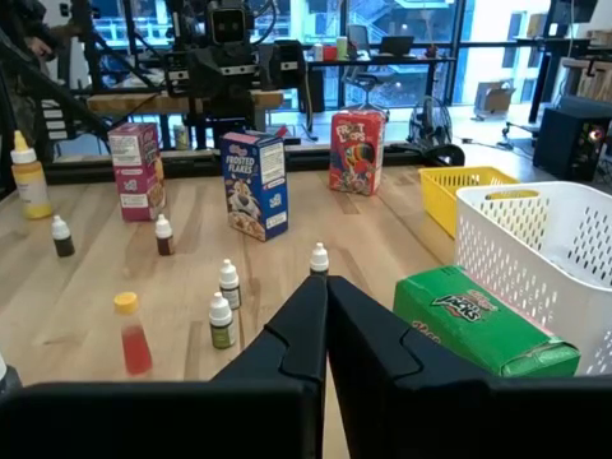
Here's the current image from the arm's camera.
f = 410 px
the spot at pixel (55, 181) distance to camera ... 0.703 m.
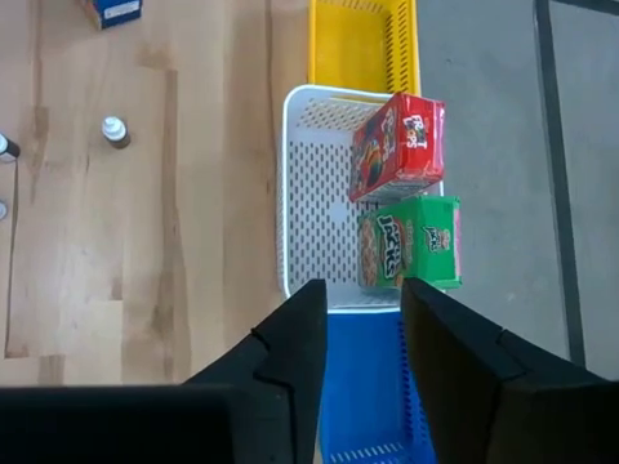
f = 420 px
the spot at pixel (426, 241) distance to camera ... 0.324 m.
